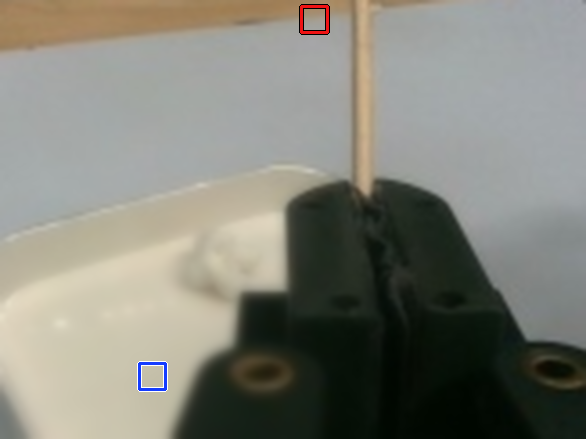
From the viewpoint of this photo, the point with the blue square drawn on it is 9.3 inches away.
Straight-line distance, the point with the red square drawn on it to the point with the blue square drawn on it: 11.0 inches.
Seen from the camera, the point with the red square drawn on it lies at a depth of 18.0 inches.
